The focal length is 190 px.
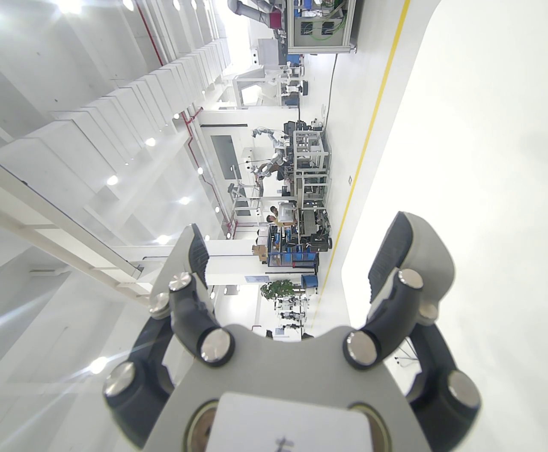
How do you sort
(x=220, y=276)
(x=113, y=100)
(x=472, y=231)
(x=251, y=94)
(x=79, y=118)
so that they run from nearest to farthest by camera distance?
(x=472, y=231) < (x=79, y=118) < (x=113, y=100) < (x=220, y=276) < (x=251, y=94)

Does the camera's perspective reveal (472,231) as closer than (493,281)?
No

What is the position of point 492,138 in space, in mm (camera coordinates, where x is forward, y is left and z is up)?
(243, -258, 93)

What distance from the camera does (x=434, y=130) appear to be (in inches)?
13.46

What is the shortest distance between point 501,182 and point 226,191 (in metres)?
7.576

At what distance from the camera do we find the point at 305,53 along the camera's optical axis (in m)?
2.600

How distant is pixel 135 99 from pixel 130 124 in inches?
18.64

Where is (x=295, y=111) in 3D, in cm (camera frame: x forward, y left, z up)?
(656.1, -17.6, 347.1)

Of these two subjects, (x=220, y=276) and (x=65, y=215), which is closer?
(x=65, y=215)

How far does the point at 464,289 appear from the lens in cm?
28.4

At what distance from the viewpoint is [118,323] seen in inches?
172.08

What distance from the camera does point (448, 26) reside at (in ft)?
1.016

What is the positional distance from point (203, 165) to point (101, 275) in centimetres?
402.4

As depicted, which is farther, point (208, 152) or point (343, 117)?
point (208, 152)

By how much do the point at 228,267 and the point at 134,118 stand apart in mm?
4239

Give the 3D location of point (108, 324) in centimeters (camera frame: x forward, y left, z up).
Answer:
(419.6, 399.8, -249.1)

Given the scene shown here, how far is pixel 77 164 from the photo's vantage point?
2.881 metres

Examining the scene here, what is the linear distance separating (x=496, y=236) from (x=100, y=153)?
4.523 meters

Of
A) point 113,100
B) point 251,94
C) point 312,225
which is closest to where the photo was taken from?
point 113,100

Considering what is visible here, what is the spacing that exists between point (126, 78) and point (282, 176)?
3977 mm

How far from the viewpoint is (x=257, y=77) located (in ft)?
19.978

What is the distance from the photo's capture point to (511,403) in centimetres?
21.8

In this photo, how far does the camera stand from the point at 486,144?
25.1cm
